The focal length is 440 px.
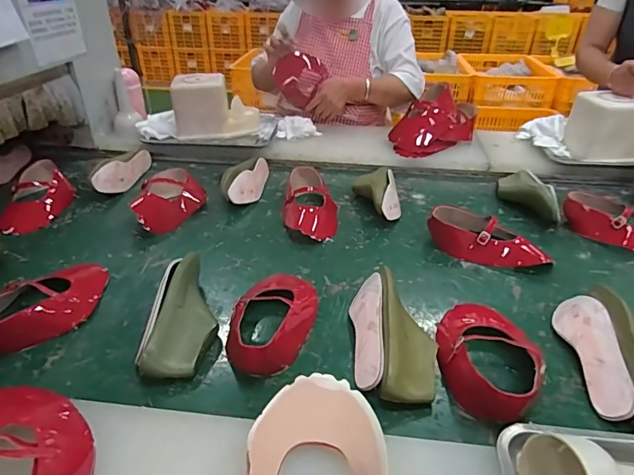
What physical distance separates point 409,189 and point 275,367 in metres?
0.722

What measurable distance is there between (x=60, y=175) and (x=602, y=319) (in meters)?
1.235

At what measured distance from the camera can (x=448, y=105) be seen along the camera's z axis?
130.6 centimetres

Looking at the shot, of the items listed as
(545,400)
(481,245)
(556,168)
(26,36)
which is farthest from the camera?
(556,168)

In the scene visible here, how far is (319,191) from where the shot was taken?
1079 millimetres

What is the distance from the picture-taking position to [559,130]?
1.304m

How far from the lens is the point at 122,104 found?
1.394 metres

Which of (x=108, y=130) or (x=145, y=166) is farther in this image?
(x=108, y=130)

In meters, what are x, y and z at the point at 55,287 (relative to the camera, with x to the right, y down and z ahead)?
(-0.480, 0.093, 0.815)

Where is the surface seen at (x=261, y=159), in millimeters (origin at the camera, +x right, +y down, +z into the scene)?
(-157, -221, 1255)

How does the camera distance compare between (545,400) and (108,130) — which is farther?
(108,130)

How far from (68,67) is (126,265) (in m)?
0.692

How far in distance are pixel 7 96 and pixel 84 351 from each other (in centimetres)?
70.5

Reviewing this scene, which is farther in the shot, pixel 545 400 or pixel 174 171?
pixel 174 171

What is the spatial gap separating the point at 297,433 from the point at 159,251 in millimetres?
574

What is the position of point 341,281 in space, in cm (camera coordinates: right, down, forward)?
(4.6, 8.3, 84.2)

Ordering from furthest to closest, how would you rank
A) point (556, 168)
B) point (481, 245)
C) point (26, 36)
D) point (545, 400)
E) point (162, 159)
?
1. point (162, 159)
2. point (556, 168)
3. point (26, 36)
4. point (481, 245)
5. point (545, 400)

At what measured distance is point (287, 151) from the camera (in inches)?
52.06

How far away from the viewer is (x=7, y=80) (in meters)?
1.010

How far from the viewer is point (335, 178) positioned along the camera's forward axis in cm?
124.2

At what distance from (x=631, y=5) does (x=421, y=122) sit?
716 millimetres

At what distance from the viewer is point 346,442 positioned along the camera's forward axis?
0.488 m

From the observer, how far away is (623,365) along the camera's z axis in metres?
0.612
